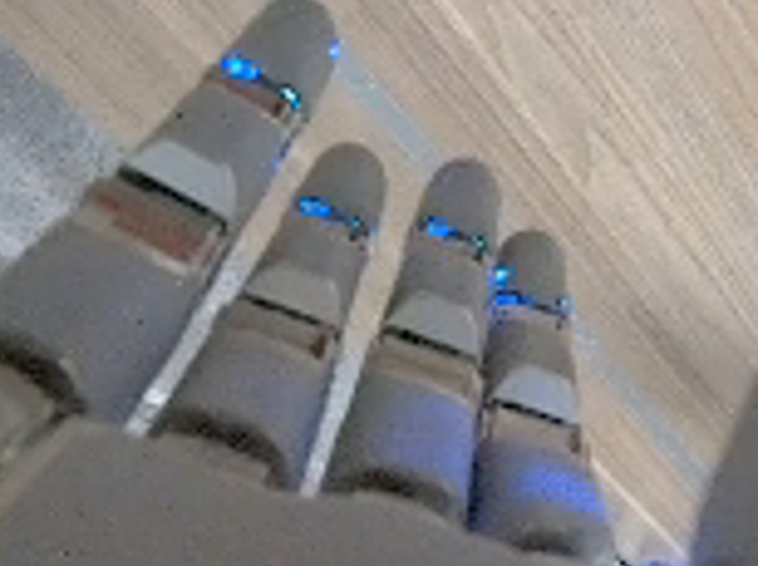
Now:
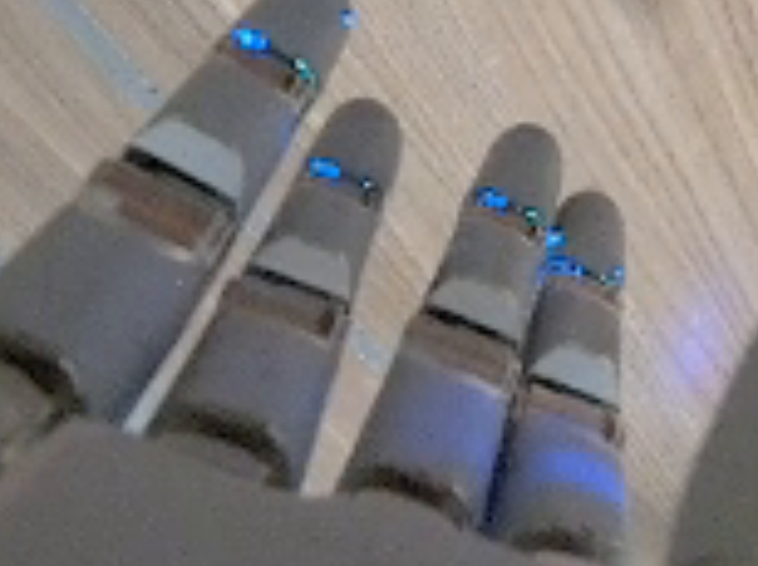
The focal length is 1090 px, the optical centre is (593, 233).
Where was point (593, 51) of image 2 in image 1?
out of view
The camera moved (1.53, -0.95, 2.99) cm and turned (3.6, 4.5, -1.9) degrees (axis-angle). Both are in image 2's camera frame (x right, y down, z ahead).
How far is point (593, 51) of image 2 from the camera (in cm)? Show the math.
In image 1: out of view, so can't triangulate
Estimated depth ≈ 25.1 cm
